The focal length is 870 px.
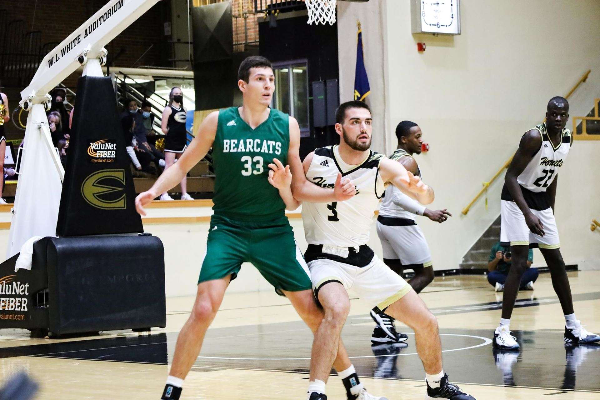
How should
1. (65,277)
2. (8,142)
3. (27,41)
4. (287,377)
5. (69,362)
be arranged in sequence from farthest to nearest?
1. (27,41)
2. (8,142)
3. (65,277)
4. (69,362)
5. (287,377)

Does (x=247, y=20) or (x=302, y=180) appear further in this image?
(x=247, y=20)

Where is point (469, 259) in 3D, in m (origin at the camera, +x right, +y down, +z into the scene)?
(3.32, 1.16, 16.95)

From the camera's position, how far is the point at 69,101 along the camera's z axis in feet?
68.8

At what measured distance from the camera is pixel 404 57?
16.1 meters

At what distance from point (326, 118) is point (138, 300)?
29.3 ft

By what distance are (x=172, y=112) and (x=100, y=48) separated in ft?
17.6

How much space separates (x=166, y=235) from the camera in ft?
43.7

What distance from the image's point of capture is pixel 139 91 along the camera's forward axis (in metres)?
21.8

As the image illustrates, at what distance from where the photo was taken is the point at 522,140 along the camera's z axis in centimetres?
709

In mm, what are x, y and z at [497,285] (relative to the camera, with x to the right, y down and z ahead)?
(2825, 1219, 12383)

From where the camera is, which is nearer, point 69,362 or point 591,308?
point 69,362

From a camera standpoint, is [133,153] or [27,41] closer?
[133,153]

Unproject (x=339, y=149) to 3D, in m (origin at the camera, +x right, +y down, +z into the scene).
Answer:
(0.23, -0.29, 5.04)

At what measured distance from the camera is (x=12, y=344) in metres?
8.20

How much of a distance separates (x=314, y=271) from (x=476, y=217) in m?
12.9

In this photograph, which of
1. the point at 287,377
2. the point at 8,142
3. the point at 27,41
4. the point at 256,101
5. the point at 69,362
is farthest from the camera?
the point at 27,41

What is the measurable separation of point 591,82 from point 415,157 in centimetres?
528

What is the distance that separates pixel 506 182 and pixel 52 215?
478cm

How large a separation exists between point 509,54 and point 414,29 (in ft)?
8.10

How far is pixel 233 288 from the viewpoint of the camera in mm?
14094

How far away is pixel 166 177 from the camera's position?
465cm

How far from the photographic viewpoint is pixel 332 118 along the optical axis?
16766 mm
